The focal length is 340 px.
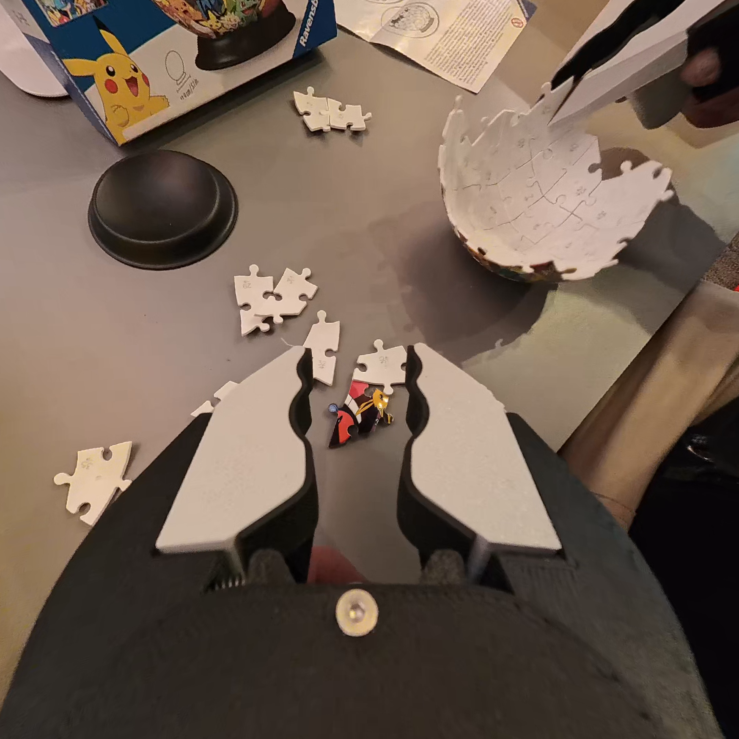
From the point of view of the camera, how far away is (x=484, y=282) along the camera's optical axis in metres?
0.232

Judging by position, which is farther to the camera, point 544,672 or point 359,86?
point 359,86

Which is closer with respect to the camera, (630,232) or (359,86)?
(630,232)

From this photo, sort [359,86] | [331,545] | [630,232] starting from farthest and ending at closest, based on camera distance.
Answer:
[359,86] → [630,232] → [331,545]

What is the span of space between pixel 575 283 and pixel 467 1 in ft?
0.966

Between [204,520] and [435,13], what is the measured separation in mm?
433

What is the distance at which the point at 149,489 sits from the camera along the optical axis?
0.069 metres

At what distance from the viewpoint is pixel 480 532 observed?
6.3 cm

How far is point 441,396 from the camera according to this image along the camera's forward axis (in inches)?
3.83

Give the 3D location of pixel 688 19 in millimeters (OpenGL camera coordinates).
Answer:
(157, 173, -178)

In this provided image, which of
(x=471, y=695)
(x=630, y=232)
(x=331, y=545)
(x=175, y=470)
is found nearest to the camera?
(x=471, y=695)

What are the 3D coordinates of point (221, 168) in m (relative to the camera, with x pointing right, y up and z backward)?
(-0.104, 0.139, -0.237)

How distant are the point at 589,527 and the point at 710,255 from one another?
30.9cm

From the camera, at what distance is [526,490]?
7.1 centimetres

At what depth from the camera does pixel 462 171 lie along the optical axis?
0.209 m

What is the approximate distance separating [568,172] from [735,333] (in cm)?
16.1

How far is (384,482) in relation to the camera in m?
0.182

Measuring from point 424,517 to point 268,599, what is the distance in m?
0.033

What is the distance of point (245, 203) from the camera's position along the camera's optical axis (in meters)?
0.230

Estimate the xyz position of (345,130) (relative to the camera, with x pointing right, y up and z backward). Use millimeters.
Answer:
(-19, 180, -262)

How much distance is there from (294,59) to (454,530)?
1.191 feet

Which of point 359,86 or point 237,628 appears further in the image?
point 359,86

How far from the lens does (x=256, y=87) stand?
0.871 ft
